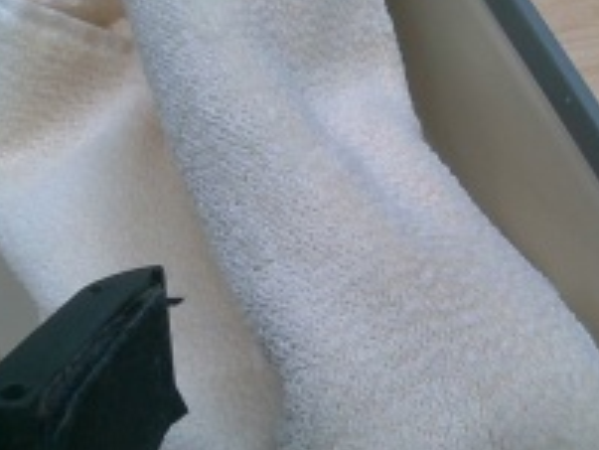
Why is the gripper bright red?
The gripper isn't red; it is black.
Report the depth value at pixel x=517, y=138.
The range from the camera to pixel x=517, y=138 is 18.9 cm.
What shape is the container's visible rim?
A straight edge
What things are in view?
Pale fluffy cloth in a container with a dark rim, part of a black gripper, and a bit of wood-look surface.
